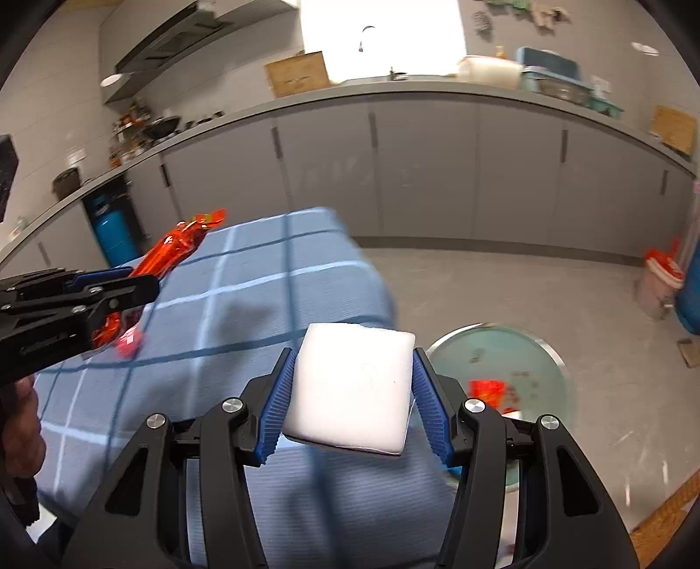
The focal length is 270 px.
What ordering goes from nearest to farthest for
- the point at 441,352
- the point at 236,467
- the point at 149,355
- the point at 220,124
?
the point at 236,467 < the point at 149,355 < the point at 441,352 < the point at 220,124

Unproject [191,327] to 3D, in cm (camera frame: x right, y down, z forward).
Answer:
(-18.5, 4.6, 27.3)

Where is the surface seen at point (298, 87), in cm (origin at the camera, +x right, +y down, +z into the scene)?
(-29.6, -113.4, 120.6)

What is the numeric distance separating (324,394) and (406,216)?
1.16 meters

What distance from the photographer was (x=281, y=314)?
10.76 inches

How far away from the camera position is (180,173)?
1.23m

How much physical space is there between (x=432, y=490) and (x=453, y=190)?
1.12 m

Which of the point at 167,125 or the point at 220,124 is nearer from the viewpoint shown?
the point at 220,124

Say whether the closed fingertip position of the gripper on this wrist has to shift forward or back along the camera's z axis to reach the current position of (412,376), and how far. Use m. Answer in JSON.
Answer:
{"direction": "back", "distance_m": 0.019}

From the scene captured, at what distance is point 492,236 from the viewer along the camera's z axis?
1118 mm

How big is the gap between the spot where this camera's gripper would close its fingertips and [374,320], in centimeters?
12.4

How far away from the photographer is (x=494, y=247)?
115.0 cm

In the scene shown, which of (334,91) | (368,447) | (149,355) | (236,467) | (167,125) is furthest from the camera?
(167,125)

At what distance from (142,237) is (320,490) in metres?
2.24

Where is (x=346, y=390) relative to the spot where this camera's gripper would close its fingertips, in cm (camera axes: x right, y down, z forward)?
(-0.3, 0.4, -2.6)

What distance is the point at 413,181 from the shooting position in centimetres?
105.5

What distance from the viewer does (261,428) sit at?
71mm

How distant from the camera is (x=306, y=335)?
0.415 ft

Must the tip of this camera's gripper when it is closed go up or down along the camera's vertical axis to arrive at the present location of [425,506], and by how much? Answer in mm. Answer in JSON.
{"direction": "down", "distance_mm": 91}

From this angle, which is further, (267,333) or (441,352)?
(441,352)

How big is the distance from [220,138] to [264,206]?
43.8 cm

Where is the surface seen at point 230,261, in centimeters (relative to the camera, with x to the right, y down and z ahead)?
(-18.1, -4.0, 37.9)

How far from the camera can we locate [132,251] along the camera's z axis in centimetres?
153.8

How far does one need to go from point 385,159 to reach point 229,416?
1125mm

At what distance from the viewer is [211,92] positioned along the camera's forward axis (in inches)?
54.40

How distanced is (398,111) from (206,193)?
1080mm

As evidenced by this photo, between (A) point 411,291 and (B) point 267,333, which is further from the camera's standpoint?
(A) point 411,291
